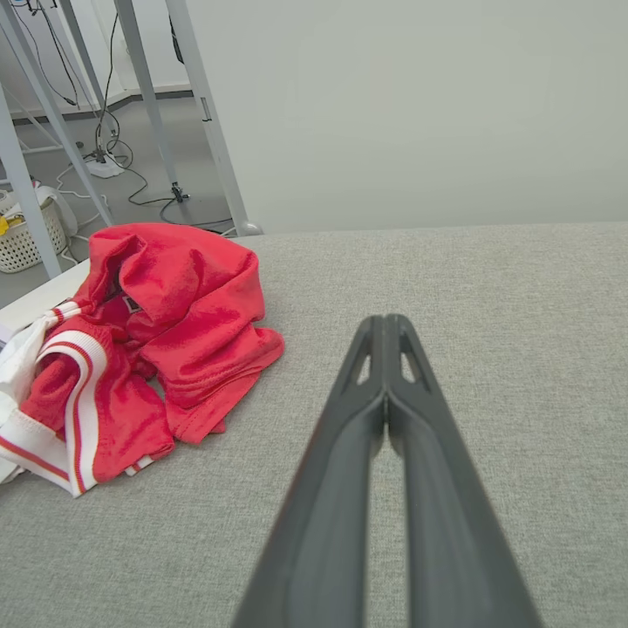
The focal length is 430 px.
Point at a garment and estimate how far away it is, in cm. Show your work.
Position in the image: (170, 303)
Opposite edges: (91, 487), (216, 234)
Size in pixels = sqrt((216 - 91)^2 + (487 - 234)^2) = 282 px
Actual size ≈ 17.3 cm
Distance from the camera = focal length * actual size / size in pixels = 430 * 17.3 / 282 = 26.4 cm
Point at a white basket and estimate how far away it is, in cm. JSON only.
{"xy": [7, 249], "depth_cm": 102.8}
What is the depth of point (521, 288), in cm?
32.9
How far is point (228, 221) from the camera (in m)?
1.20
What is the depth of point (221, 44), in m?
0.55
